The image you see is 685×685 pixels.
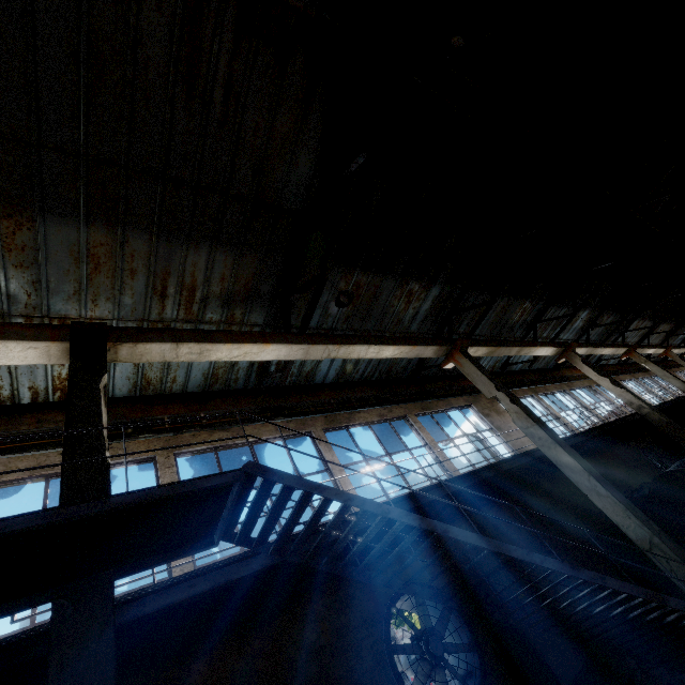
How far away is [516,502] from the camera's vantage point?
1106cm

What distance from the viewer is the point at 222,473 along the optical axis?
3129 mm

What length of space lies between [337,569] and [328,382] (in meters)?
8.39

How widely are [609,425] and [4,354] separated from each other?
17.2 metres

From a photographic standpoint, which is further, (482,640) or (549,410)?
(549,410)

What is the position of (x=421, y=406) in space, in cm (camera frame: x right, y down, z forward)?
(308, 249, 1341)

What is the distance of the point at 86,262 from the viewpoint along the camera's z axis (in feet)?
21.3

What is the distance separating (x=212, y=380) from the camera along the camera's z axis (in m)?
9.71

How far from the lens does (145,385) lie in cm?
876

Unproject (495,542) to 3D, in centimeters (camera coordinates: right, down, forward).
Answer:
(165, 216, 371)

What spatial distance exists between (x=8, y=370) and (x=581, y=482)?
43.0 feet

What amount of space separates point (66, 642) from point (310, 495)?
2333 mm

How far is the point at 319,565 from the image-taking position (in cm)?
405

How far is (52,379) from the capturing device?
297 inches

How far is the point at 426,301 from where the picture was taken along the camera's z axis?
40.0 feet

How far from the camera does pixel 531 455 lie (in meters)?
9.20

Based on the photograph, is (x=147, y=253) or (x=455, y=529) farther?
(x=147, y=253)

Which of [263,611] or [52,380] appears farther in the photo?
[52,380]

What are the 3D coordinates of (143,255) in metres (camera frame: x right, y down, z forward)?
(-3.99, -1.75, 6.89)

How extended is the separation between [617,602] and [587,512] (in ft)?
33.3

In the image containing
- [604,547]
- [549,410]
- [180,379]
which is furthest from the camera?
[549,410]

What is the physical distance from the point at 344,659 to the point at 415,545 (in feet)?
9.93

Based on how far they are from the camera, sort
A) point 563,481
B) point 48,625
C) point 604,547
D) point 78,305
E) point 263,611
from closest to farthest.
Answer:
point 48,625 < point 263,611 < point 78,305 < point 604,547 < point 563,481
